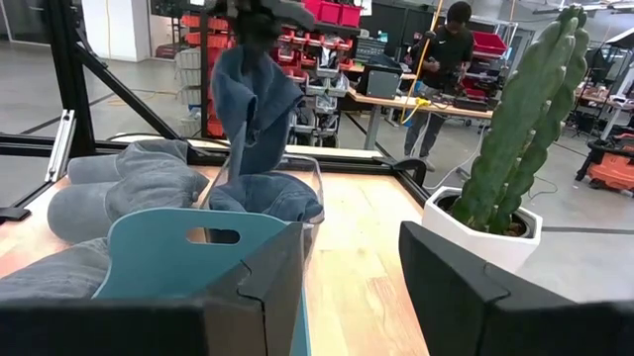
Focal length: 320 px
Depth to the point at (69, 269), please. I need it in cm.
Around 31.8cm.
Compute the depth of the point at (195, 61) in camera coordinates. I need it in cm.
I'd say 257.8cm.
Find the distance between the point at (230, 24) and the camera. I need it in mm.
Depth: 467mm.
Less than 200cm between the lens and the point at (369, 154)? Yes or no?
yes
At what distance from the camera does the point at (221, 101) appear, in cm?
Depth: 41.6cm.
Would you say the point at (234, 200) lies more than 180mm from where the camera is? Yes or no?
yes
